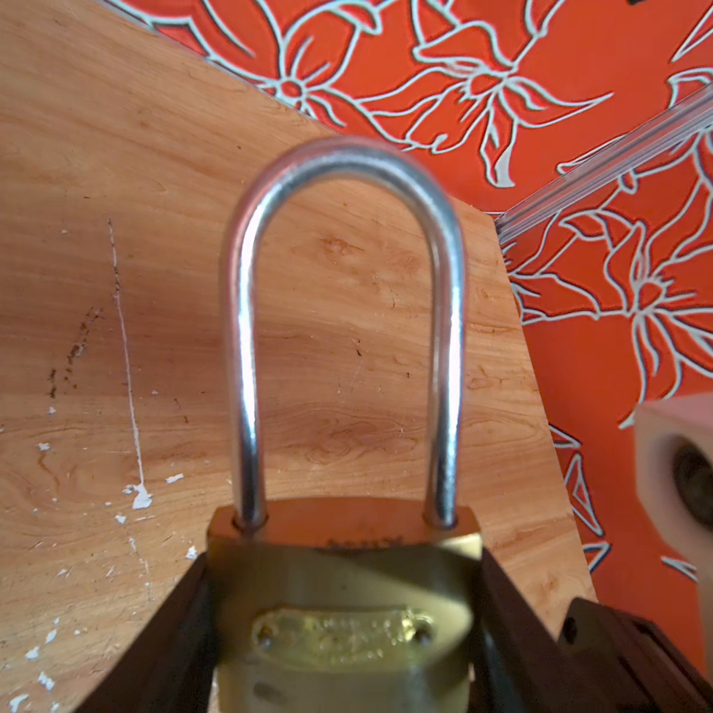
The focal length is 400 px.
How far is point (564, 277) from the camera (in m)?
0.664
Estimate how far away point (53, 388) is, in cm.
22.7
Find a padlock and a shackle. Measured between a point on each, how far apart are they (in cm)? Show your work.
Padlock: at (339, 577), depth ≈ 7.7 cm
Shackle: at (343, 157), depth ≈ 6.8 cm
Gap in the image plane ≈ 7.2 cm
Depth gap = 7.7 − 6.8 = 0.9 cm
Distance = √(gap in the image plane² + depth gap²) = √(7.2² + 0.9²) = 7.3 cm
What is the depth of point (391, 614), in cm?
7.8
